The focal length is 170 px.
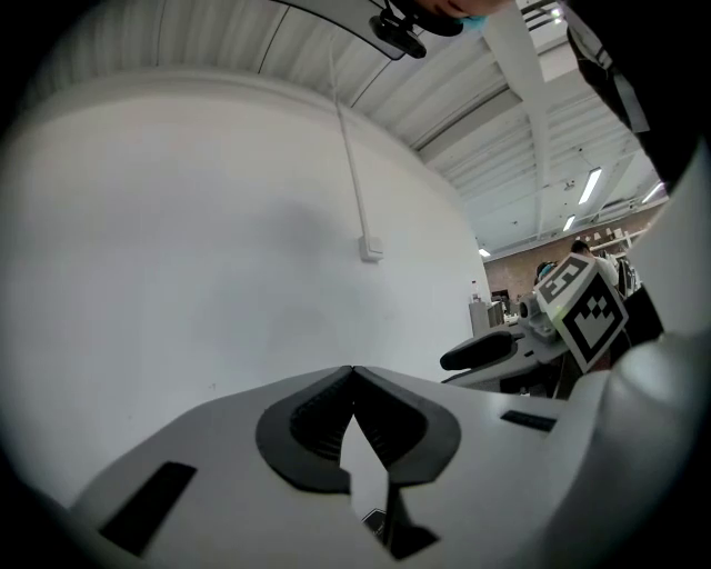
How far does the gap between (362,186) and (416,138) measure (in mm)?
1385

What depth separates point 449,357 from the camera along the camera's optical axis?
18.3 cm

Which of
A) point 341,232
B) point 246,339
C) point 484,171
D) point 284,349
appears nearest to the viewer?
point 246,339

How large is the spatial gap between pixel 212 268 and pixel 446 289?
112.2cm

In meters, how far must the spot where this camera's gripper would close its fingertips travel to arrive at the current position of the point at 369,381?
0.024

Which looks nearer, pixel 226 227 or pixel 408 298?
pixel 226 227

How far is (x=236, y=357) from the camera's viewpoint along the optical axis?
326 millimetres

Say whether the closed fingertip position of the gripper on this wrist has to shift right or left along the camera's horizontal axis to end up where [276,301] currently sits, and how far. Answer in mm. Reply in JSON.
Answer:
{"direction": "left", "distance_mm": 209}

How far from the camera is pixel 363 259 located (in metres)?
0.616

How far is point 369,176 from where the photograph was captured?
0.795 m

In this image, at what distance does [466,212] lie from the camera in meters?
2.029

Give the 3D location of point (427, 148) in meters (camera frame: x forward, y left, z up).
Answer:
(1.487, -0.814, 1.502)

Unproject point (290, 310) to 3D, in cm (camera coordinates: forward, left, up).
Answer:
(42.7, 16.8, -7.3)

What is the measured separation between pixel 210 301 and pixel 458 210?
234.1 centimetres

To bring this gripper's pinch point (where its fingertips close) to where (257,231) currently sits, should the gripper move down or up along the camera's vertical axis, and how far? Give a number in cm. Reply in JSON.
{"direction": "up", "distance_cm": 19.6}

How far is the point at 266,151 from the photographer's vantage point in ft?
1.581

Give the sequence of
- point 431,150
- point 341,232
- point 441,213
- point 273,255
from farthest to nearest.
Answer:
point 431,150 > point 441,213 > point 341,232 > point 273,255

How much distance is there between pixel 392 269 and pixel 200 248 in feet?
2.184

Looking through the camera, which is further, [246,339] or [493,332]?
[246,339]

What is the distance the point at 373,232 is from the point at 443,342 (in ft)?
2.270

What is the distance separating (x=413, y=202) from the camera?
1.018 meters

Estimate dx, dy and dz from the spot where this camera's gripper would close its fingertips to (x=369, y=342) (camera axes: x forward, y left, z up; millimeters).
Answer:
(438, -44, -149)

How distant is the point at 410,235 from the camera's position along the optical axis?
87.3 cm

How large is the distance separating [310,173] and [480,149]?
2221 millimetres

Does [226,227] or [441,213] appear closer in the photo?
[226,227]

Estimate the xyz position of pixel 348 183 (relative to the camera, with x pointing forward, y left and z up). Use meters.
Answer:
(0.680, 0.025, 0.439)

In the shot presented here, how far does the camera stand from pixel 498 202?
2.380m
